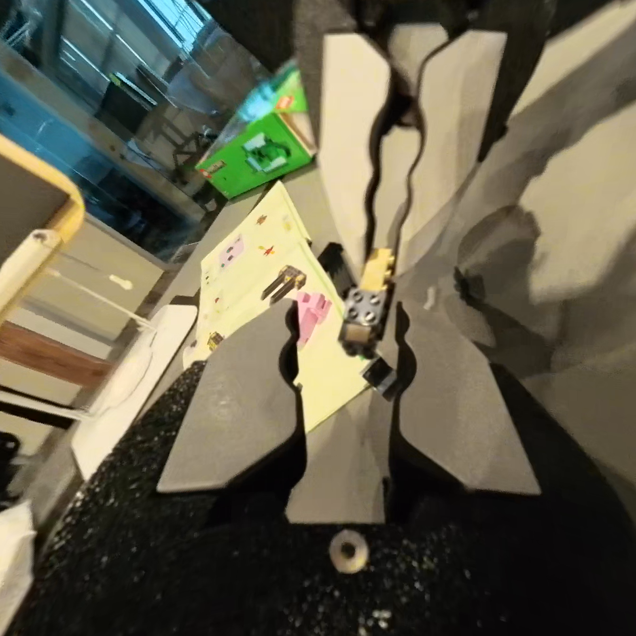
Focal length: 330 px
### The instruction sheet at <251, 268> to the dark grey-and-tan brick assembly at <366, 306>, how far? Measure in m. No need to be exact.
0.28m or so.

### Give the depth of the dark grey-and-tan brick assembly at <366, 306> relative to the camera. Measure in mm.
142mm.

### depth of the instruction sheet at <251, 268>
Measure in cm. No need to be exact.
Looks like 40cm.

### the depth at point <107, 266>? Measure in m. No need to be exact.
3.42m or so.

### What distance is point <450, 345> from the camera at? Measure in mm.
It's 96mm away.

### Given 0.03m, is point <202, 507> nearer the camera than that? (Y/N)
N

